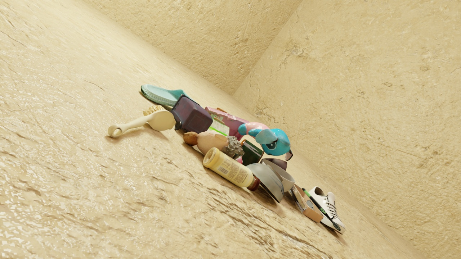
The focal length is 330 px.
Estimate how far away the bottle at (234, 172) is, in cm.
87.2
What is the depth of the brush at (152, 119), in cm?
75.0
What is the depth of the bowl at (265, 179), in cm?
97.9
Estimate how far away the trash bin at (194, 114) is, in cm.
104.5
